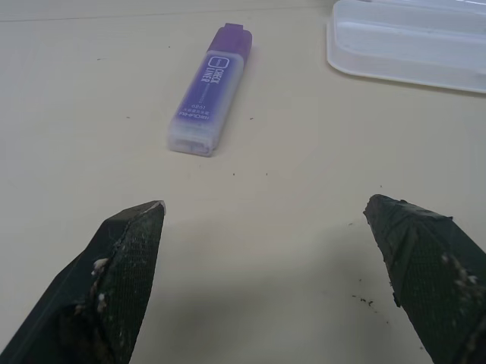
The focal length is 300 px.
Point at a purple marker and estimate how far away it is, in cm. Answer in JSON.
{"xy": [198, 120], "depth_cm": 15.1}
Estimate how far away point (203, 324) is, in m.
0.095
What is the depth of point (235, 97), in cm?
18.7
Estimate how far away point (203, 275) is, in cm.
10.9
